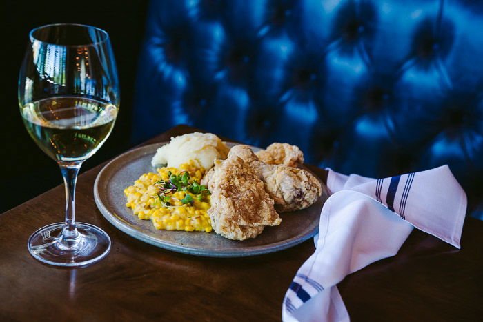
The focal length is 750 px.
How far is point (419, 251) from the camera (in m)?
0.772
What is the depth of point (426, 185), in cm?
80.9
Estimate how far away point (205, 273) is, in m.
0.699
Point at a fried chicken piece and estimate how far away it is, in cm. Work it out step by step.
Pixel: (283, 181)
Endpoints: (230, 149), (315, 201)
Apparent span = √((315 - 230)² + (201 - 149)²) = 100 px
True span ≈ 10.5 cm
Depth = focal length × true span / apparent span = 750 × 10.5 / 100 = 78.8 cm
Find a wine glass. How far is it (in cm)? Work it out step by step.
Pixel: (68, 125)
Endpoints: (68, 23), (70, 265)
Apparent span = √((70 - 68)² + (265 - 23)²) = 242 px
True span ≈ 21.5 cm
Depth = focal length × true span / apparent span = 750 × 21.5 / 242 = 66.6 cm
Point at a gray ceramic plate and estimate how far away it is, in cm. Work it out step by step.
Pixel: (191, 240)
Endpoints: (94, 190), (301, 242)
Apparent span = √((301 - 94)² + (242 - 190)²) = 213 px
True span ≈ 21.5 cm
Depth = focal length × true span / apparent span = 750 × 21.5 / 213 = 75.7 cm
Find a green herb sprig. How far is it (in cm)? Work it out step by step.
Pixel: (180, 186)
Endpoints: (154, 185), (209, 190)
Apparent span = √((209 - 154)² + (190 - 185)²) = 55 px
True span ≈ 5.7 cm
Depth = focal length × true span / apparent span = 750 × 5.7 / 55 = 77.7 cm
